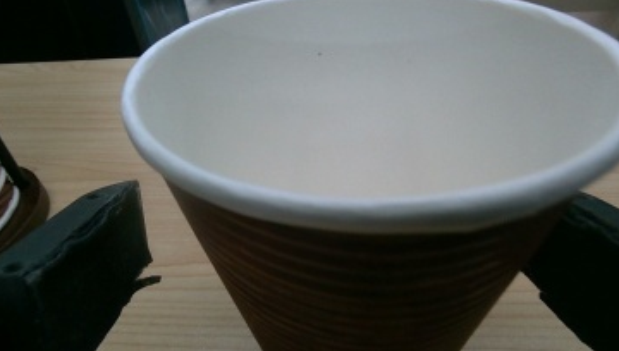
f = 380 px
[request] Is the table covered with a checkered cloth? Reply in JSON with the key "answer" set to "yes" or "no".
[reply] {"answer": "no"}
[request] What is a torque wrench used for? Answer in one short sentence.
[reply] It tightens bolts or nuts to a set amount of turning force.
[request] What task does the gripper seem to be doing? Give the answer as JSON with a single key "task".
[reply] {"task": "grasping a paper cup"}
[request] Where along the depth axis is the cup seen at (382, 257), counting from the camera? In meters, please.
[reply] 0.046
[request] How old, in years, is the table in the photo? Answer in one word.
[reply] Unknown
